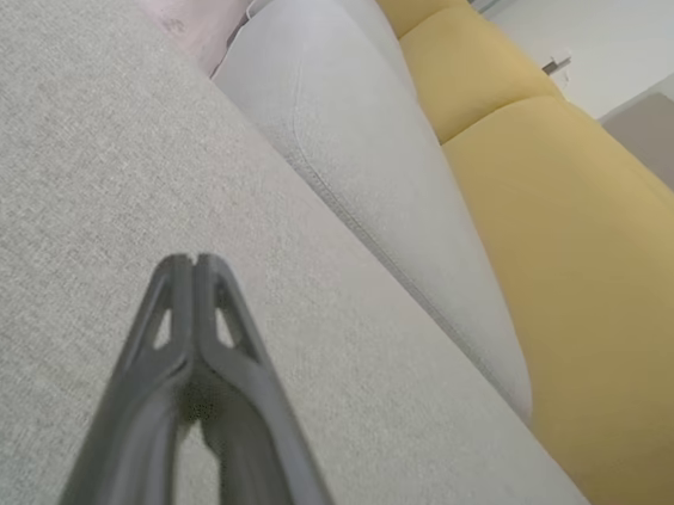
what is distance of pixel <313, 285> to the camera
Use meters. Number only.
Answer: 0.336
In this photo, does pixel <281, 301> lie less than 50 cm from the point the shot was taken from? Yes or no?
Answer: yes
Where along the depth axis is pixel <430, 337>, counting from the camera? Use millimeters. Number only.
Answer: 479
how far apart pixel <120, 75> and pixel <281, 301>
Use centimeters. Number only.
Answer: 14.2
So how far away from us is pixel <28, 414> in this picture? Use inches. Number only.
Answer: 5.8
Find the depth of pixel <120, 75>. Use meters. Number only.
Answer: 0.281
